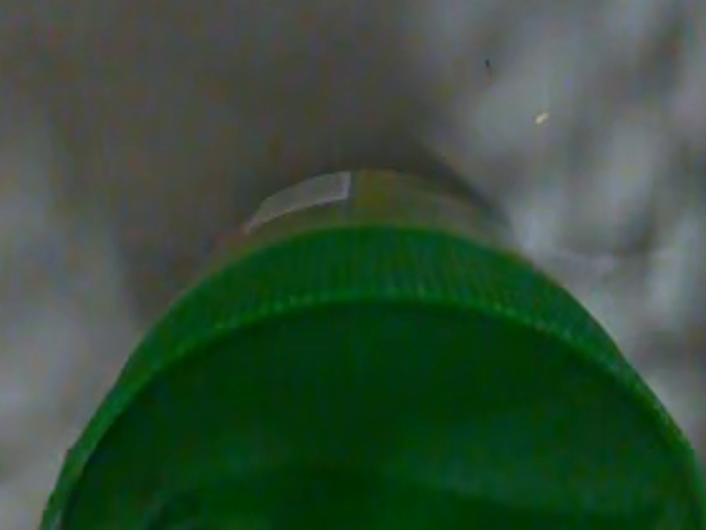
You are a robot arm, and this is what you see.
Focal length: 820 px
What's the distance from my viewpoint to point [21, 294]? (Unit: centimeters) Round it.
About 16 cm.
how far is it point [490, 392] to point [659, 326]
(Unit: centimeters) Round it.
About 9 cm.
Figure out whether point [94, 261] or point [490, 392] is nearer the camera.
Point [490, 392].
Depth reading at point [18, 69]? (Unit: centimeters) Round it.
About 15 cm.
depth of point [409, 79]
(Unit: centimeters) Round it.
About 15 cm.
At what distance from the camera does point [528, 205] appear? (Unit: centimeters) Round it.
About 15 cm.
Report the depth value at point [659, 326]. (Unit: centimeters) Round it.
About 16 cm.
